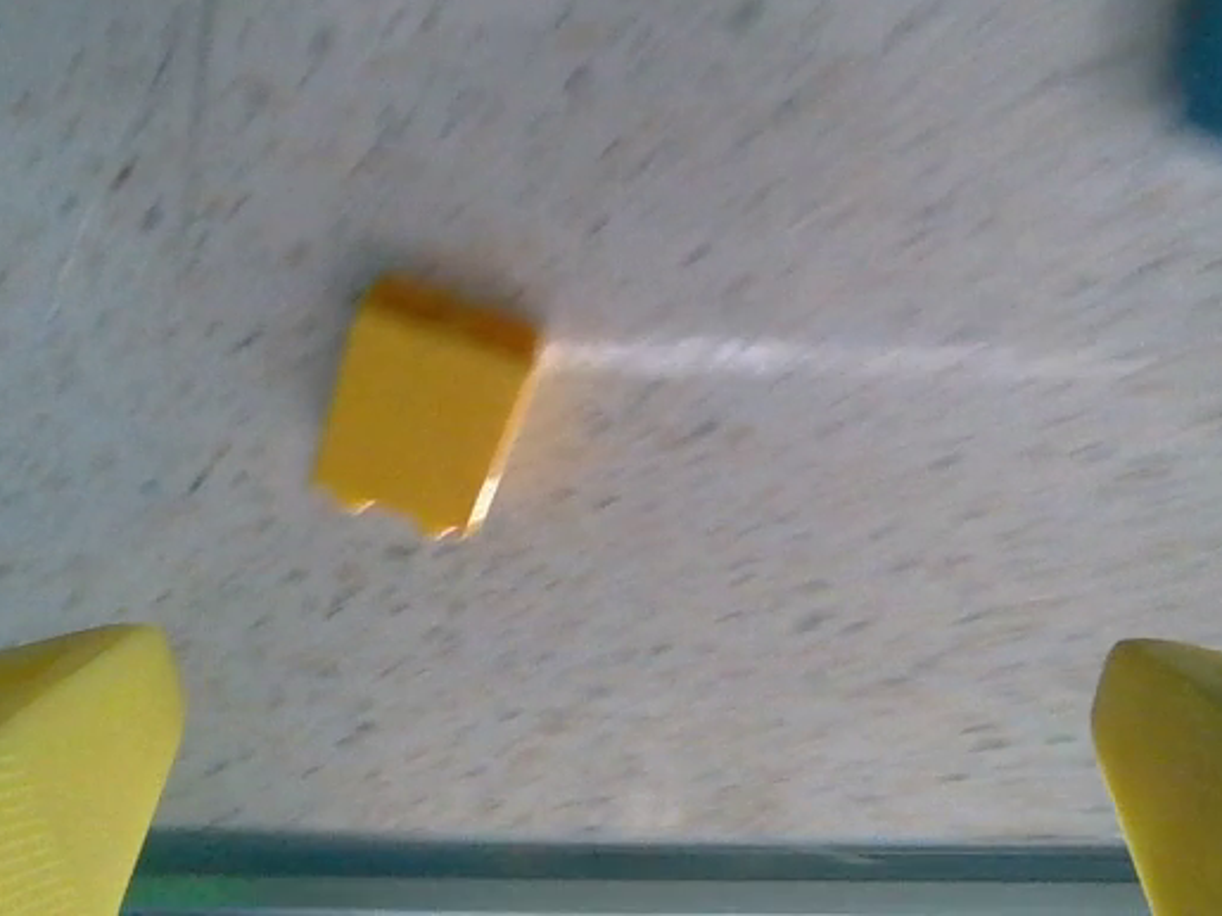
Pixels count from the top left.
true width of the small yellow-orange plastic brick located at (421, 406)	0.031 m.
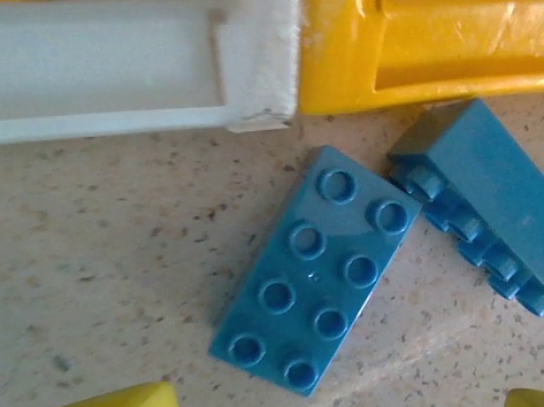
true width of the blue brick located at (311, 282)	0.031 m.
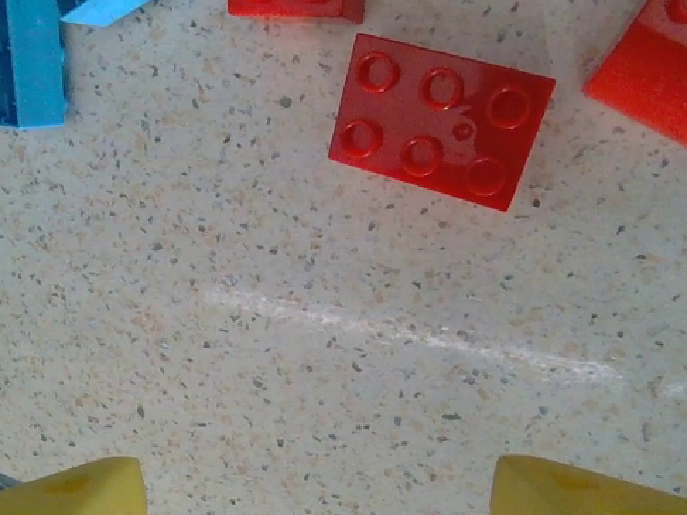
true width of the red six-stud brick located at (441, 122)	0.031 m.
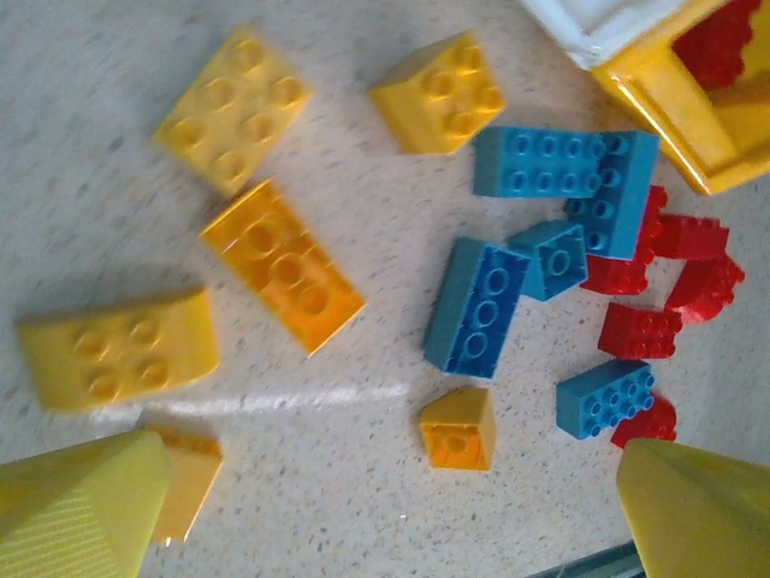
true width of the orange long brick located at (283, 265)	0.030 m.
